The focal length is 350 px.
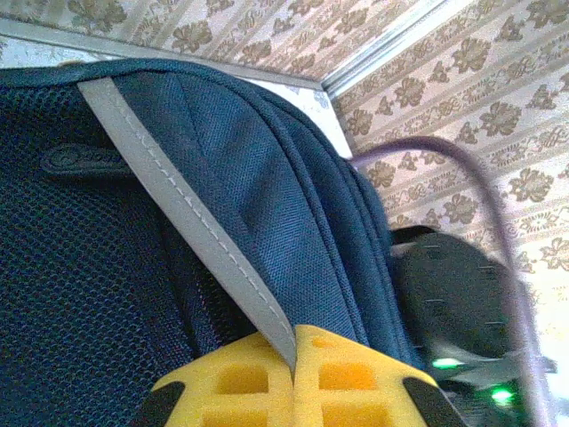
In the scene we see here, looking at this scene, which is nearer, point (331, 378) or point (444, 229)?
point (331, 378)

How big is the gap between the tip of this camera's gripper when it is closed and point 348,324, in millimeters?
27

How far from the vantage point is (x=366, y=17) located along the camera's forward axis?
665mm

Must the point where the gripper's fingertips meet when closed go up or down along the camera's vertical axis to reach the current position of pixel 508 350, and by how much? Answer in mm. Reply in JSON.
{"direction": "down", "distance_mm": 20}

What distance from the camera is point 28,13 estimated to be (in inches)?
15.66

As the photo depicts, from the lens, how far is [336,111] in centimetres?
87.6

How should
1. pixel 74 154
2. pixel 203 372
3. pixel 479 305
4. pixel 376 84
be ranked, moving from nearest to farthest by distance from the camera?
pixel 203 372 → pixel 74 154 → pixel 479 305 → pixel 376 84

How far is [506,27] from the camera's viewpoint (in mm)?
638

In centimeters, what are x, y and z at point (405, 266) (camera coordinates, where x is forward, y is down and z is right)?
(14.7, 2.2, 5.0)

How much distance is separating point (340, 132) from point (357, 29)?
0.706ft

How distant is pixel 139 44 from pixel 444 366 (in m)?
0.561

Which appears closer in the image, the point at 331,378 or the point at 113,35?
the point at 331,378

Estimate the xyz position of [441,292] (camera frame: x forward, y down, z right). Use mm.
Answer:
(144, 33, 64)

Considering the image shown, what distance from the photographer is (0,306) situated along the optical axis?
3.39 inches

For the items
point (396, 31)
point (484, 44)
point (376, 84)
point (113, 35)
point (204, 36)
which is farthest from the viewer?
point (376, 84)

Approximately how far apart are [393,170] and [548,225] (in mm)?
325

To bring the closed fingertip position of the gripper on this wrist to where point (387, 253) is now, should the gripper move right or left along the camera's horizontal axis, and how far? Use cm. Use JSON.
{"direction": "right", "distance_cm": 3.9}

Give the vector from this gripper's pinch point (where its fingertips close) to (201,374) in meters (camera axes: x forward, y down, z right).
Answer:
(-0.028, -0.004, -0.018)

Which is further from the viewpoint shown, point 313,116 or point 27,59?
point 313,116

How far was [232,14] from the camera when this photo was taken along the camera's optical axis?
20.69 inches

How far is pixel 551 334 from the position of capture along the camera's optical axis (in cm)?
67.4

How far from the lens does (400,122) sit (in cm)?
79.4

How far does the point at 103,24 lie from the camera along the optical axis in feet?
1.484

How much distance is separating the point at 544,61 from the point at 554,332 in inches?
20.09

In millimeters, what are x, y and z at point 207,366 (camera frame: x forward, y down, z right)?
(69, 30, -16)

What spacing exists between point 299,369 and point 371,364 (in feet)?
0.048

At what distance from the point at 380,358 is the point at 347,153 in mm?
763
